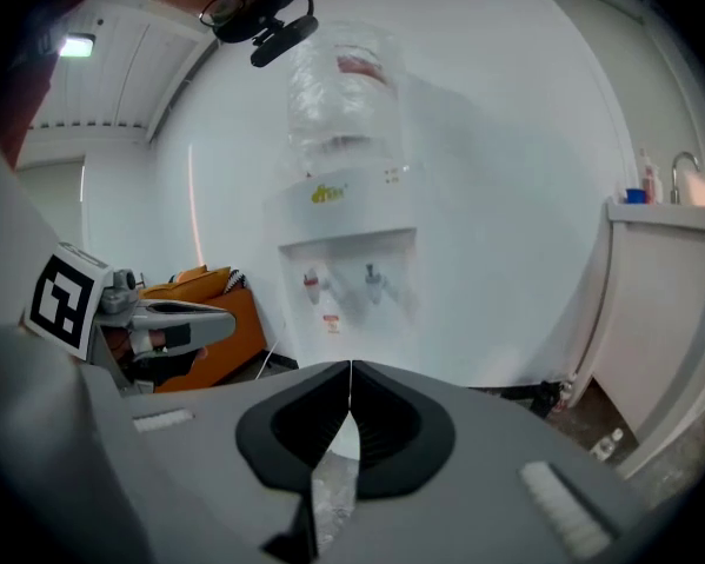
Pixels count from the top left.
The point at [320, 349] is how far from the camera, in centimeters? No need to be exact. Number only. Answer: 39
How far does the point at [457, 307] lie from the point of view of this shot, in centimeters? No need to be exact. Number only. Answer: 54
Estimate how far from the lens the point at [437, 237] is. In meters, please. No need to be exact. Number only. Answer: 0.51
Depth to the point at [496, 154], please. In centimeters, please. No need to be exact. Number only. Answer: 37
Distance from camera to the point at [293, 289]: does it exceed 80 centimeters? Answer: no
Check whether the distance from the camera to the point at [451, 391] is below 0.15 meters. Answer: yes
